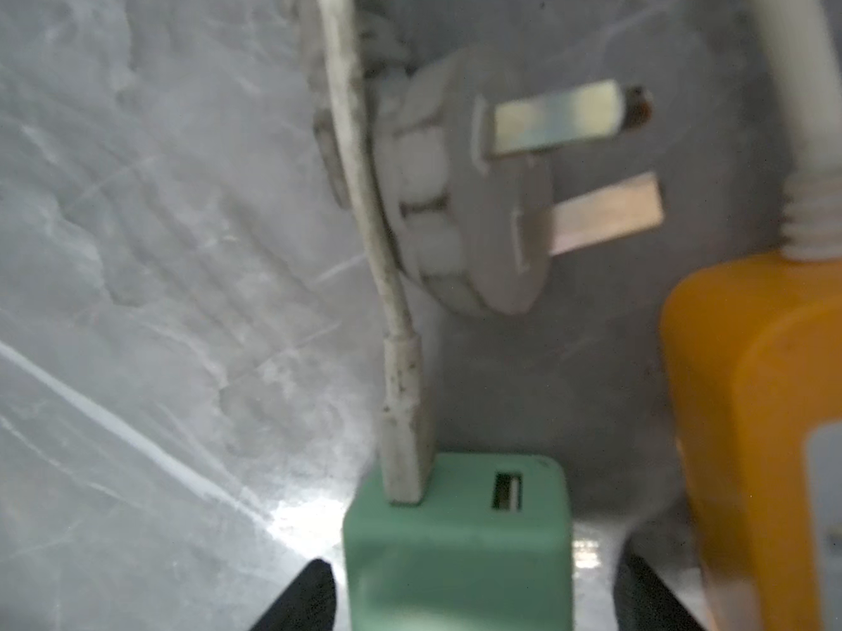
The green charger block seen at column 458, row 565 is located 3cm from the end effector's fingertips.
